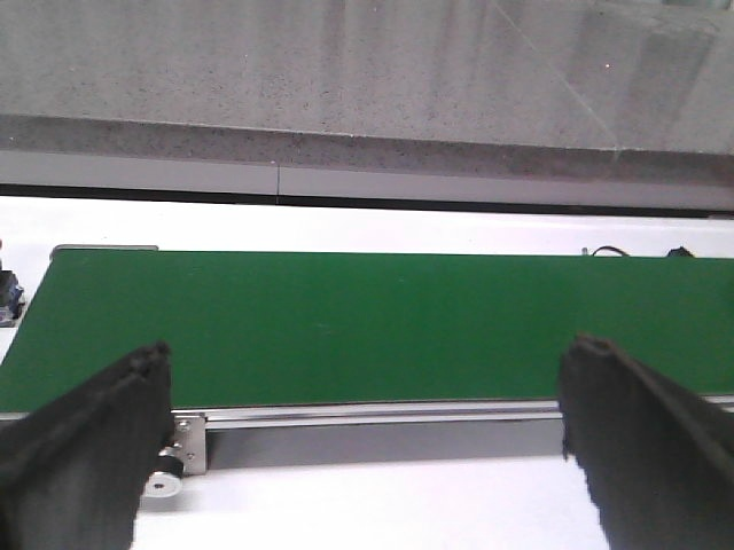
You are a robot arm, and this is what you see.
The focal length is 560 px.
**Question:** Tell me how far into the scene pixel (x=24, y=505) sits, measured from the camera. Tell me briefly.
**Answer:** 6.3 cm from the camera.

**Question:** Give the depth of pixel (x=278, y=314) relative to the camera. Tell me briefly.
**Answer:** I'd estimate 41.2 cm.

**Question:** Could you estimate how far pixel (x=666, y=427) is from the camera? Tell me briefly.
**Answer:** About 7.8 cm.

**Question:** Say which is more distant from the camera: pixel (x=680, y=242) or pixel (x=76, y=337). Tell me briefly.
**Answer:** Pixel (x=680, y=242) lies farther out.

